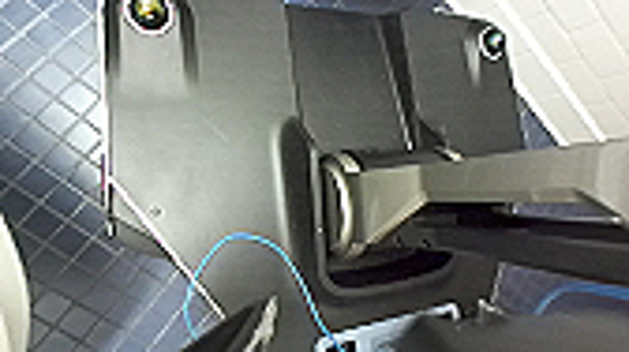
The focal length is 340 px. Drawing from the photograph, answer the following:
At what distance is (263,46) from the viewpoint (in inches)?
17.25

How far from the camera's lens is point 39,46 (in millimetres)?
580

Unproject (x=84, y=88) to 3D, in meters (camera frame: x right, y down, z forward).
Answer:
(-0.408, -0.176, 0.602)

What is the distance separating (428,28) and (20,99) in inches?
27.48

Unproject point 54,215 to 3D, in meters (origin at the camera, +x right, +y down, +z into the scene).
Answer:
(-0.450, 0.053, 0.586)

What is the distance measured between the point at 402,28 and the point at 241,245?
16.32 inches

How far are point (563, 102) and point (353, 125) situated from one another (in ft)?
2.497

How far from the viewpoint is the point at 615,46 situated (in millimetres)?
722

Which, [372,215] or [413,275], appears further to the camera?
[413,275]

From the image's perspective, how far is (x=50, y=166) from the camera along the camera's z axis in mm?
584

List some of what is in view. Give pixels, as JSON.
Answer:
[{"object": "thin blue cable", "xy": [237, 237]}]

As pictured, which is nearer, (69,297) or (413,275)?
(413,275)

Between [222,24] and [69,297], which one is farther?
[69,297]

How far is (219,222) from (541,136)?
1014 millimetres

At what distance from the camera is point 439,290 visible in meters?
0.477

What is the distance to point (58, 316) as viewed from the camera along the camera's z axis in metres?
0.583

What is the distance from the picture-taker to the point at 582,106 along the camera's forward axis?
0.883 meters

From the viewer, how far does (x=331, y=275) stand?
0.439m
